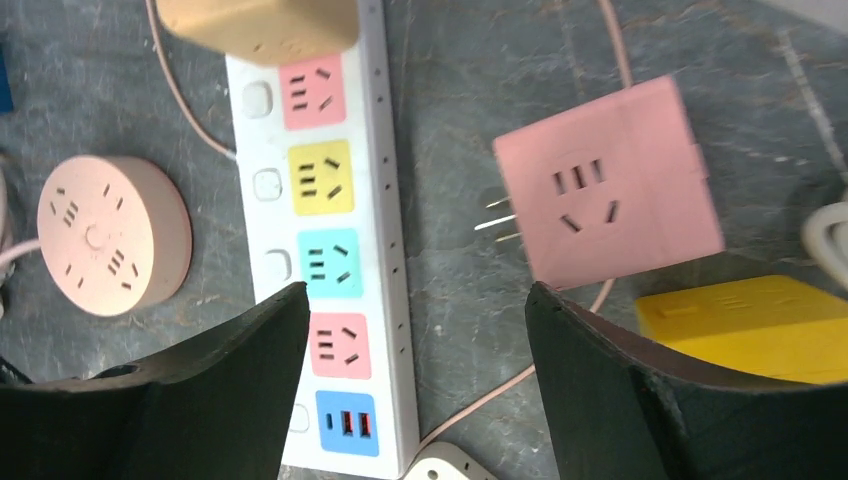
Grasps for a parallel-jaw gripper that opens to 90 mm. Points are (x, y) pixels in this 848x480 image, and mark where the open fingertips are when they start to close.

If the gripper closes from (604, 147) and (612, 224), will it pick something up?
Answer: No

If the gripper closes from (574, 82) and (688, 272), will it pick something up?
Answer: Yes

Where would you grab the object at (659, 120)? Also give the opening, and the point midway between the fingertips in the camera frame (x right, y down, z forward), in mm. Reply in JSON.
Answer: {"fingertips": [[496, 221], [711, 153]], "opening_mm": 81, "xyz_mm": [68, -20, 168]}

